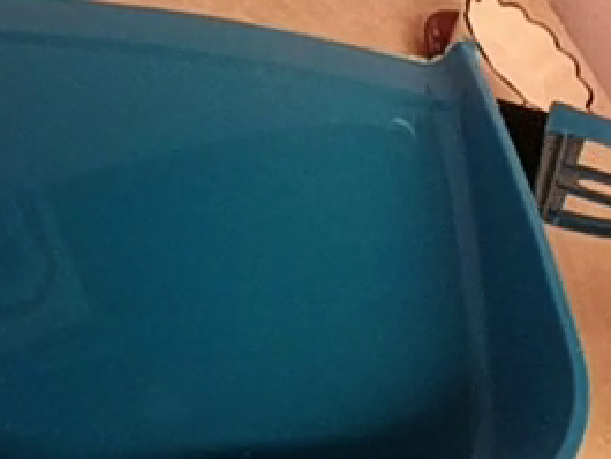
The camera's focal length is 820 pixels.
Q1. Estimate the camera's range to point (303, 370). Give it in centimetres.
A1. About 12.6 cm.

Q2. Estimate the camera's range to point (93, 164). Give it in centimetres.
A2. About 13.4 cm.

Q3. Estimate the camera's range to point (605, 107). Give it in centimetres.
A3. About 82.6 cm.

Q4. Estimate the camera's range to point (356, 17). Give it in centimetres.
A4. About 64.1 cm.

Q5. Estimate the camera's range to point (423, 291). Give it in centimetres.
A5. About 14.2 cm.

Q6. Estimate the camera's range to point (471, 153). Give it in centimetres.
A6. About 15.9 cm.

